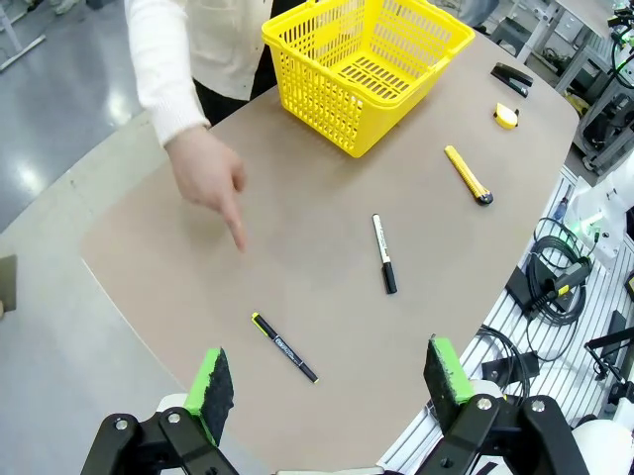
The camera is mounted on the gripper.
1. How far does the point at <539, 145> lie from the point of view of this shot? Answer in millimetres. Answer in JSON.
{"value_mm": 734}
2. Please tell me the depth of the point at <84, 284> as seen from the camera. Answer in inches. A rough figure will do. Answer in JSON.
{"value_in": 52}
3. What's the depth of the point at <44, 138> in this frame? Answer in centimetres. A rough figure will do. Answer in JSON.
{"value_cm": 161}
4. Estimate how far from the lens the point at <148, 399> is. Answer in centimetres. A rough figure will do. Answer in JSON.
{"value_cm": 118}
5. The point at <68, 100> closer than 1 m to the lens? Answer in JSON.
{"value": false}
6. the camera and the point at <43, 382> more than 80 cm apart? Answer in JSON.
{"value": true}
